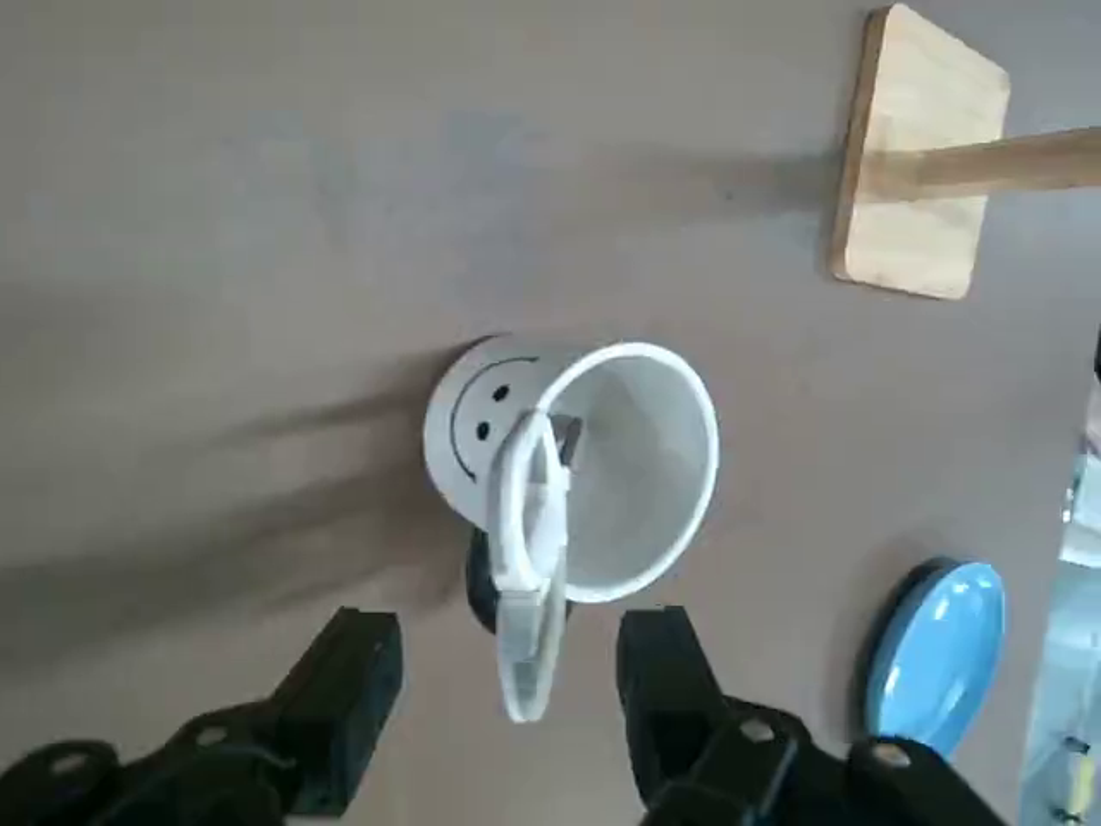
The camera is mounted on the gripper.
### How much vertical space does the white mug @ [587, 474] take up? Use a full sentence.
The white mug @ [587, 474] stands 0.138 meters high.

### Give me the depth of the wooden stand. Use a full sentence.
The range from the camera to the wooden stand is 0.431 meters.

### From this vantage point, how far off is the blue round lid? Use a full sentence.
The photo places the blue round lid at a depth of 0.590 meters.

